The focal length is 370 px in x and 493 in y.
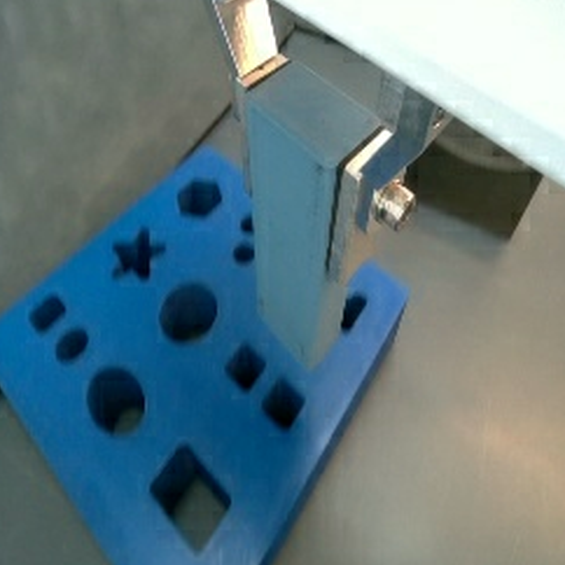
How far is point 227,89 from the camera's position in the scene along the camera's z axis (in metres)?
0.497

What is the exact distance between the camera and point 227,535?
0.643 feet

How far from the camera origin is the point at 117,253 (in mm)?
303

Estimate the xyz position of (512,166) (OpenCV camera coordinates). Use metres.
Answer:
(0.214, -0.081, 0.339)

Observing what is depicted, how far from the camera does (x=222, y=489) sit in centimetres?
21.2

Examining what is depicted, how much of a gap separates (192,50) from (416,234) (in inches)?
12.58

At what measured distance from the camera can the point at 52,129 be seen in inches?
13.13

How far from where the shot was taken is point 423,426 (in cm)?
28.0

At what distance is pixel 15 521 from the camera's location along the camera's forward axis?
24.2 cm

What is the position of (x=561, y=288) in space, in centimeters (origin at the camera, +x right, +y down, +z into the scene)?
(26.7, 0.4, 34.8)

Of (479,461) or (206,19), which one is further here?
(206,19)

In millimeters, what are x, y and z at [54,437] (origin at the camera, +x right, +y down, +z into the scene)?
(-140, 72, 221)

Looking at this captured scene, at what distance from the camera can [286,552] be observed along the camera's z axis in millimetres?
236

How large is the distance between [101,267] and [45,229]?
0.079 m

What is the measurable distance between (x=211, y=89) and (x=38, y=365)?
1.097 feet

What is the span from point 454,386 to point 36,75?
41.8cm

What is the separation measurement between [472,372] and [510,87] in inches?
11.00

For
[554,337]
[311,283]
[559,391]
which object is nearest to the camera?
[311,283]

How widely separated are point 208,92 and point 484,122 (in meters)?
0.454

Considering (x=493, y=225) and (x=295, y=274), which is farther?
(x=493, y=225)

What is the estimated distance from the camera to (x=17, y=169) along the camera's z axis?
0.311 meters

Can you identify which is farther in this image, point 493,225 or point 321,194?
point 493,225

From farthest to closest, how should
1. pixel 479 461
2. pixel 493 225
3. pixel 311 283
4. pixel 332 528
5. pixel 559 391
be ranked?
pixel 493 225
pixel 559 391
pixel 479 461
pixel 332 528
pixel 311 283
